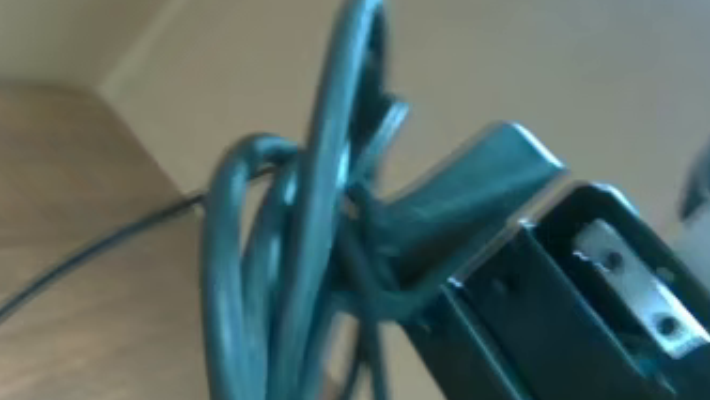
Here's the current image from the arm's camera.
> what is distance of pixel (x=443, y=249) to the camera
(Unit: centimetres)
Roughly 18.0 centimetres.
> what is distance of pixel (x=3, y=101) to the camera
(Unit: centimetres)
Pixel (x=3, y=101) sits about 80.5 centimetres away.
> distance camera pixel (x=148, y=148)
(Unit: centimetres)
Close to 99.5 centimetres.
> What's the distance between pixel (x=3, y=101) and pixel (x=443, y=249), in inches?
Around 30.9 inches, point to point.
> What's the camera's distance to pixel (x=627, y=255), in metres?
I'd estimate 0.186 metres.
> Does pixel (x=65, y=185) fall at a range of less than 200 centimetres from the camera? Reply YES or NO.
YES
